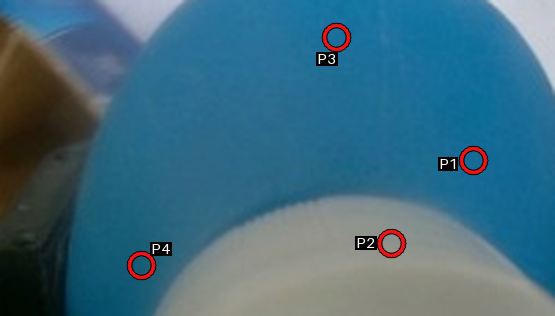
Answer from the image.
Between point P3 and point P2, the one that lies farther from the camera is point P3.
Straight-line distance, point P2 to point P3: 3.5 centimeters.
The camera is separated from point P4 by 8.3 centimeters.
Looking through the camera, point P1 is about 8.6 centimeters away.
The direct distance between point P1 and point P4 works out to 4.9 centimeters.
